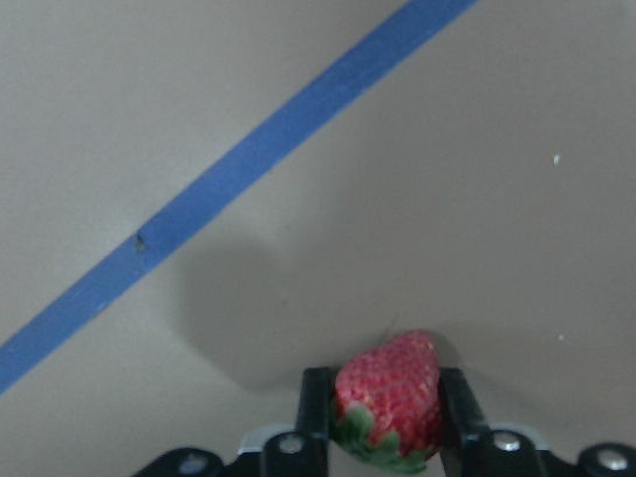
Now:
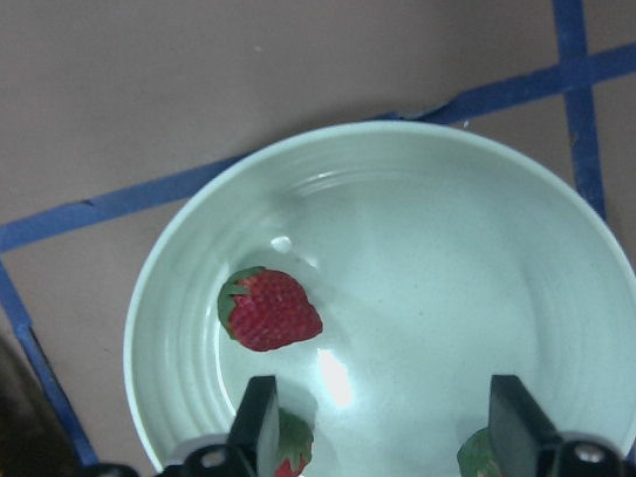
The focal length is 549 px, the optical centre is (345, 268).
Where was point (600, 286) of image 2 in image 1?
out of view
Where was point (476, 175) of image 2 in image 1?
out of view
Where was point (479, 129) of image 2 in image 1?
out of view
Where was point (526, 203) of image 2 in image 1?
out of view
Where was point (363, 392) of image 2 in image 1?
out of view
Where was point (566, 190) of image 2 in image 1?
out of view
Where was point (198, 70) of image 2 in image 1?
out of view
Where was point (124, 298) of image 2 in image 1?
out of view
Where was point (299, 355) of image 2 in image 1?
out of view
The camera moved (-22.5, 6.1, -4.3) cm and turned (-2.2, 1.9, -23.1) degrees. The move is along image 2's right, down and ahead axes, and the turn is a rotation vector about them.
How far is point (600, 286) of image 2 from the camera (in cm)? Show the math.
Match in image 1: out of view, so can't triangulate
Depth by eye ≈ 19.7 cm
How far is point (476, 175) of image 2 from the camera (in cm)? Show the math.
Match in image 1: out of view, so can't triangulate
Depth by eye ≈ 18.5 cm
